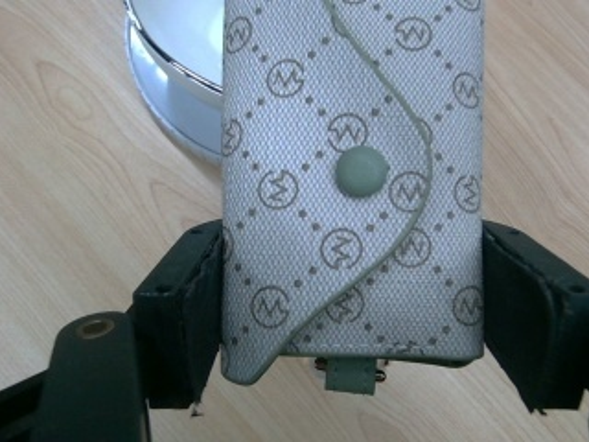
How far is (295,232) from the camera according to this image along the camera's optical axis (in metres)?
0.08

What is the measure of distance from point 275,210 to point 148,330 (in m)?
0.03

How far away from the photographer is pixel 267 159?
7.7 cm

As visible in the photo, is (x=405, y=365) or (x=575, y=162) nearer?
(x=405, y=365)

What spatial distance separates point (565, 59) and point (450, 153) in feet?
0.90

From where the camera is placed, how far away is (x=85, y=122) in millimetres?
236

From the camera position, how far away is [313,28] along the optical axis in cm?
7.6

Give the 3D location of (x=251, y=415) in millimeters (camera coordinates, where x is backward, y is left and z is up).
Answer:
(-216, 23, -105)

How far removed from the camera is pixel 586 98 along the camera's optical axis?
10.56 inches

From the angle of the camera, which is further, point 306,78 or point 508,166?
point 508,166

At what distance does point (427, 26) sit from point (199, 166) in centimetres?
18.0

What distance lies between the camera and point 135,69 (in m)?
0.23

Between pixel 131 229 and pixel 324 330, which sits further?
pixel 131 229

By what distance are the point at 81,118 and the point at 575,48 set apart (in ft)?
1.09

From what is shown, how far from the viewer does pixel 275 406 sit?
217 millimetres

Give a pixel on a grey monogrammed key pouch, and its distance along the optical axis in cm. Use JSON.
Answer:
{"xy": [350, 175], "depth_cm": 7.4}

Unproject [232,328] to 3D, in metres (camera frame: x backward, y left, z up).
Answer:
(-0.079, 0.012, -0.021)

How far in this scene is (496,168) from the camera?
0.834ft
